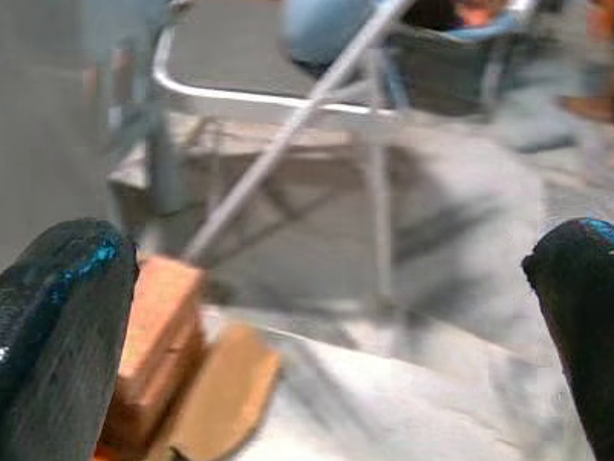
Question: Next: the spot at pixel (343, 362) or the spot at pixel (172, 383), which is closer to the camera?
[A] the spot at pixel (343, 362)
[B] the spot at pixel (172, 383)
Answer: B

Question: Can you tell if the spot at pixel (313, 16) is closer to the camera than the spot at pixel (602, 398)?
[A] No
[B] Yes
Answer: A

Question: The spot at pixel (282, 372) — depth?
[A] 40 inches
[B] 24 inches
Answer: A

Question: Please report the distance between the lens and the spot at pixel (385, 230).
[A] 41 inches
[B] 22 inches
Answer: A

